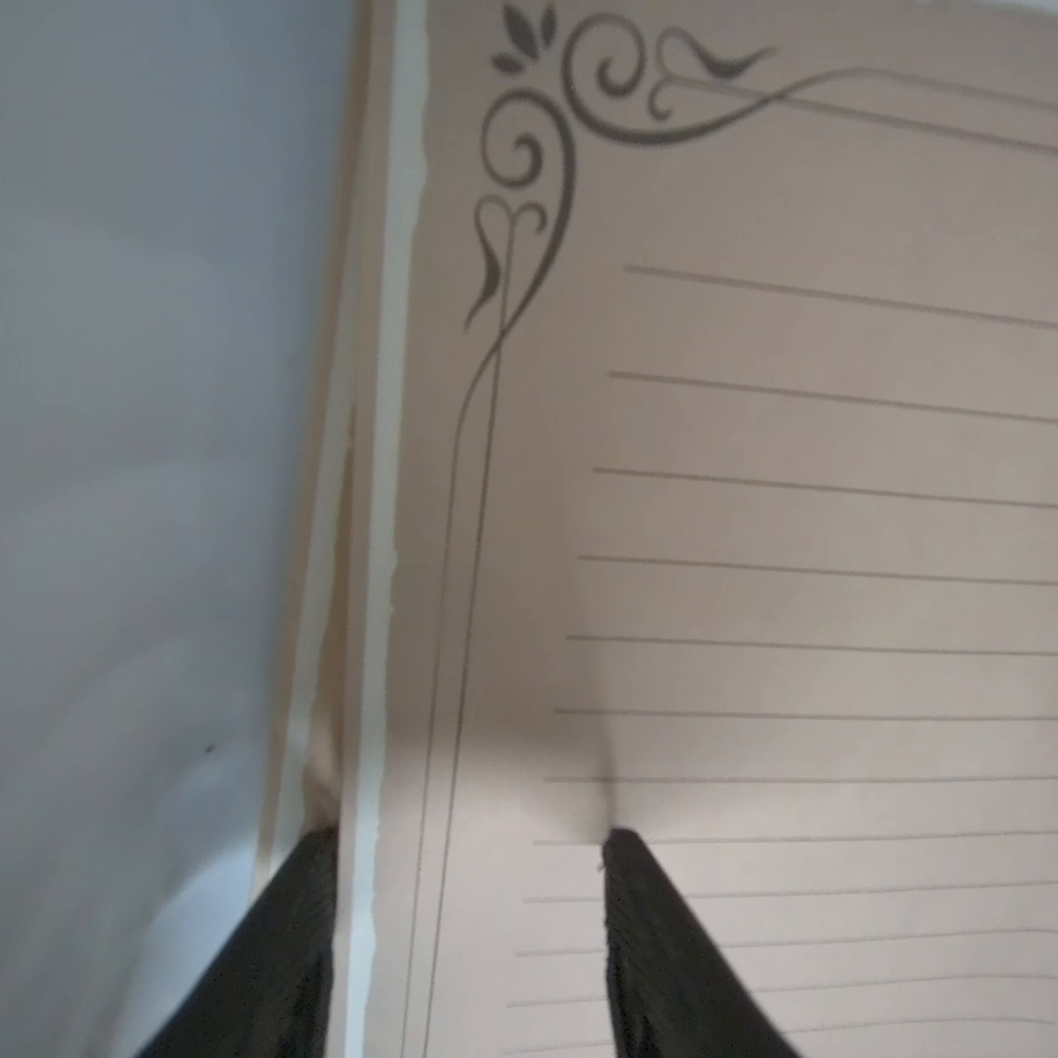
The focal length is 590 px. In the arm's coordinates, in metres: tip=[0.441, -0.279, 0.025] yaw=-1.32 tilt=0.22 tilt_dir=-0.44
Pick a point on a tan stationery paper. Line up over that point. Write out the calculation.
Tan stationery paper: pixel (853, 597)
Going straight down, the gripper lands at: (469, 854)
Error right in the image ≈ 0.059 m
Error up in the image ≈ 0.040 m
Image right, in the arm's axes = (cos(yaw), sin(yaw)) = (cos(-1.32), sin(-1.32)) = (0.248, -0.969)
Image up, in the arm's axes = (-sin(yaw), cos(yaw)) = (0.969, 0.248)
Move = error right · image right + error up · image up = 0.059 · (0.248, -0.969) + 0.040 · (0.969, 0.248) = (0.053, -0.047) m
New position = tip + move = (0.441, -0.279) + (0.053, -0.047) = (0.494, -0.326) m
Distance to move = √(0.053² + (-0.047)²) = 0.071 m
Lined up already (within 0.02 m)? 0.071 ≥ 0.02, so no
